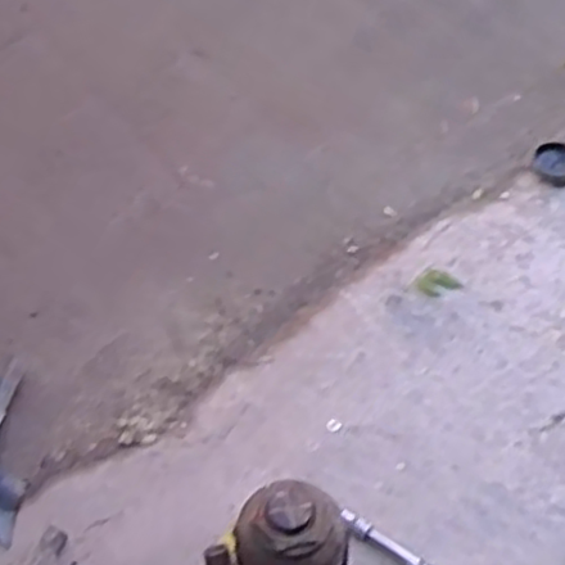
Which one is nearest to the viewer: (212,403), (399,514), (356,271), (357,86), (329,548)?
(329,548)

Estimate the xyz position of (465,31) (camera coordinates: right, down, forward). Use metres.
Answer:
(0.325, -0.447, 1.565)

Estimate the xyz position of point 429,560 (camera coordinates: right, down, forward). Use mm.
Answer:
(175, 332, 1012)

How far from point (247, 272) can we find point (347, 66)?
1.528ft

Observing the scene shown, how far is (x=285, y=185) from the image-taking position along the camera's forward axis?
1.372m

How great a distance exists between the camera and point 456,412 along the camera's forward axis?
1.133 meters

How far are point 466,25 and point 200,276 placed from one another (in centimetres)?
70.6

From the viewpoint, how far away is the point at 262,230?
4.341ft

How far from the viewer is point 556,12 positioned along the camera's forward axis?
5.277 ft

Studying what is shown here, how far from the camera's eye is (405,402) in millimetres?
1144

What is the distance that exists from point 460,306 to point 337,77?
0.500 m

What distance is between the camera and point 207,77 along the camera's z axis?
150.1 centimetres

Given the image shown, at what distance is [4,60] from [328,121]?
0.566 m

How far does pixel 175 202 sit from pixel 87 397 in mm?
350

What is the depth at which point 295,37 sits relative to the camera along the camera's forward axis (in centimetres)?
154.8

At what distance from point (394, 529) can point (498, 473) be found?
0.152 metres

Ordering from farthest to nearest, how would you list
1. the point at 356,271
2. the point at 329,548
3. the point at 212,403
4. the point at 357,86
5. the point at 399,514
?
the point at 357,86 > the point at 356,271 > the point at 212,403 > the point at 399,514 > the point at 329,548

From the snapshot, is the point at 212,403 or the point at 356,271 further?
the point at 356,271

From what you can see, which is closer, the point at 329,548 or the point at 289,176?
the point at 329,548

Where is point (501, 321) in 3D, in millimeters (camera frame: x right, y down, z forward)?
(311, 57, 1233)

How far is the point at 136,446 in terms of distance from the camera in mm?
1126

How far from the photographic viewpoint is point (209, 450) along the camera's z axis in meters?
1.119

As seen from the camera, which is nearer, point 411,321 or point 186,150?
point 411,321
